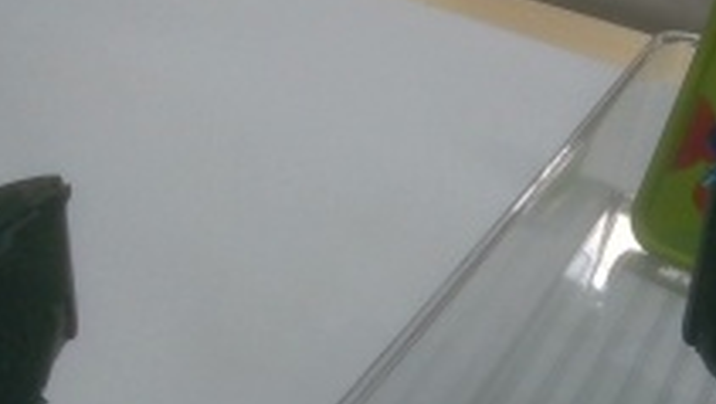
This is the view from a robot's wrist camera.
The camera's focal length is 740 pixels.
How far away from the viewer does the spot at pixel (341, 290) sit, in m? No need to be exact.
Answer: Roughly 0.27 m.
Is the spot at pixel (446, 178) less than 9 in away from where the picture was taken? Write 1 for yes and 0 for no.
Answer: 0
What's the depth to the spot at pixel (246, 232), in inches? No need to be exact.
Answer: Roughly 11 in.
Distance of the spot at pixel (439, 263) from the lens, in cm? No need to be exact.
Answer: Roughly 28 cm.
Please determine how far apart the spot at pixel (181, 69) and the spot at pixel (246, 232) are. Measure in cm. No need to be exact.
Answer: Roughly 13 cm.
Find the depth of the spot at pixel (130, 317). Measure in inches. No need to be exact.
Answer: Roughly 10 in.
